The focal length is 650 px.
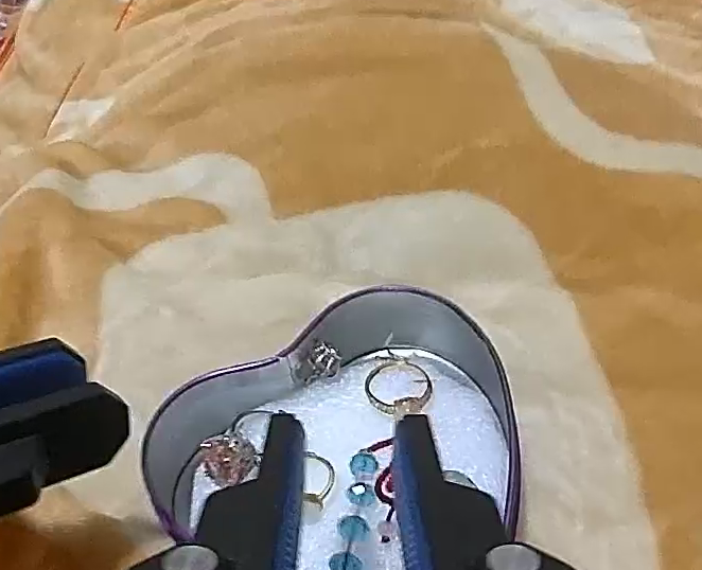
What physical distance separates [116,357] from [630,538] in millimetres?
175

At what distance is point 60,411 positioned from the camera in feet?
0.37

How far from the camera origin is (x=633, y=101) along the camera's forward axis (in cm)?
26.7

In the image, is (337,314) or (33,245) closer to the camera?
(337,314)

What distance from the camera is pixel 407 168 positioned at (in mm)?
247

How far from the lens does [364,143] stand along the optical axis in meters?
0.26

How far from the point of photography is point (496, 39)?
28.5 centimetres

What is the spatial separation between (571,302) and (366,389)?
76mm

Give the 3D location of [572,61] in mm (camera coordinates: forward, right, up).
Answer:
(284, 104, 104)

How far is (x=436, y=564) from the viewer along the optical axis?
0.08 m

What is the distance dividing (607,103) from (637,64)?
0.689ft

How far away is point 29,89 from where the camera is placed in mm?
465

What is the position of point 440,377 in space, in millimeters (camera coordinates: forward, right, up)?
(185, 26, -26)

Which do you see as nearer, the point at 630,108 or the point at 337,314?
the point at 337,314

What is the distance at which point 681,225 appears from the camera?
22.3cm

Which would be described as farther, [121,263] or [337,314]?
[121,263]

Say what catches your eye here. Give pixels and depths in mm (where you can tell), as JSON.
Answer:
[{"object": "orange patterned blanket", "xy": [466, 127], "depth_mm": 253}, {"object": "reddish stone", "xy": [227, 456], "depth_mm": 170}, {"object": "heart-shaped tin", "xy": [471, 341], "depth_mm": 181}, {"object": "gold ring", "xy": [399, 389]}]

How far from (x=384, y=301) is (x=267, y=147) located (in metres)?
0.10
